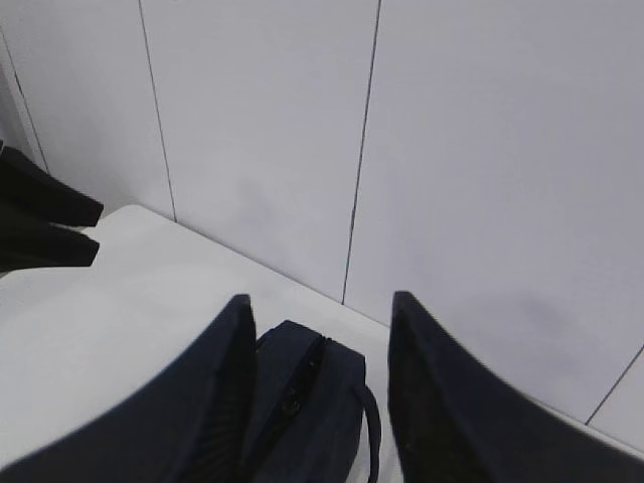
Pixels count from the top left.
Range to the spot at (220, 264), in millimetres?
Depth: 912 millimetres.
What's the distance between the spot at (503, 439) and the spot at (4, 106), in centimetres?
The distance is about 127.5 centimetres.
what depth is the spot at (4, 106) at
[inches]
I'd say 42.5 inches.
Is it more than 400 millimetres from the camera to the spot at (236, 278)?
yes
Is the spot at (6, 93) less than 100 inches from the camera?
yes
